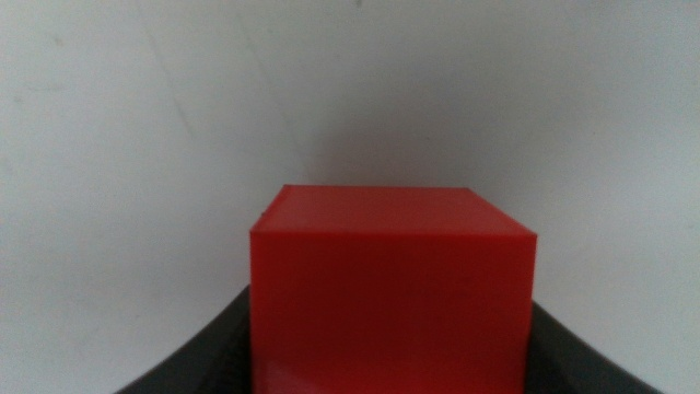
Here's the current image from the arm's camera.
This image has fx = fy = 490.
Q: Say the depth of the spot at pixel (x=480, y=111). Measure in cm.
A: 14.7 centimeters
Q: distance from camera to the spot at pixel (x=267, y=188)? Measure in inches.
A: 5.7 inches
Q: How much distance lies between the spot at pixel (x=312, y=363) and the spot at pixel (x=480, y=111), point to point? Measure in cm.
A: 9.0 centimeters
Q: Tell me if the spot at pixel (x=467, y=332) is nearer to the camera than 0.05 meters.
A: No
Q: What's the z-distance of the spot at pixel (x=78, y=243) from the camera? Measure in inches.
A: 5.7 inches
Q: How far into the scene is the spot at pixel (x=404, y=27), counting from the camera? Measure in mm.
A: 140 millimeters
